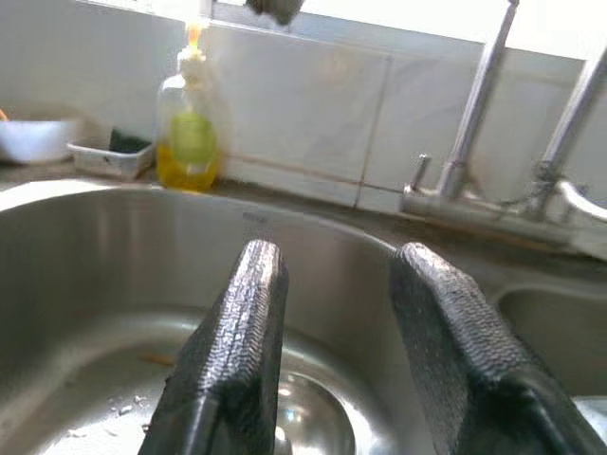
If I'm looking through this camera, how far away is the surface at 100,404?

About 41.8 cm from the camera.

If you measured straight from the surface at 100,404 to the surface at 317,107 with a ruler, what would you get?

roughly 41.6 cm

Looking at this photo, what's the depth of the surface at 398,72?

Estimated at 43.2 cm.

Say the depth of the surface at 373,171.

Maybe 47.7 cm.

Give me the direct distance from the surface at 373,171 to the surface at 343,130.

Straight line: 6.2 cm.

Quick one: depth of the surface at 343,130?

Somewhere near 46.5 cm.

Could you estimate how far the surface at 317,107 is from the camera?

I'd say 46.0 cm.

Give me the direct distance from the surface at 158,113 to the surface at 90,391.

I'd say 32.5 cm.

